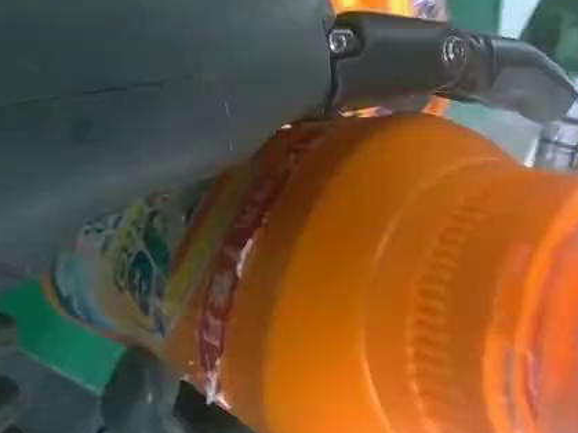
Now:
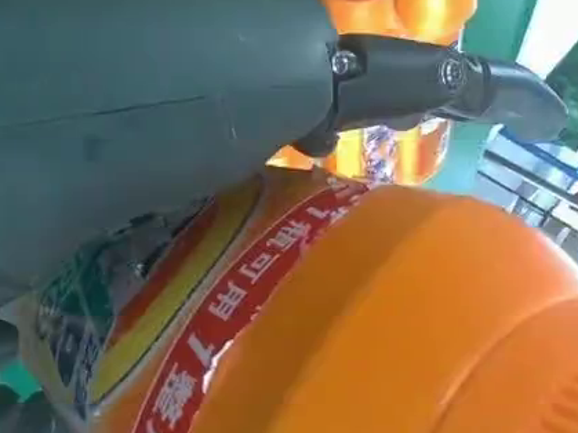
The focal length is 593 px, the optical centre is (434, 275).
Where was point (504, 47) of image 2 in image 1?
out of view
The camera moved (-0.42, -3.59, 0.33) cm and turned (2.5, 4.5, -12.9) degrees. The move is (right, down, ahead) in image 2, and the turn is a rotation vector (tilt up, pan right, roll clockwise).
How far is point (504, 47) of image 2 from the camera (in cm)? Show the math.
In image 1: out of view, so can't triangulate
Estimated depth ≈ 86.9 cm
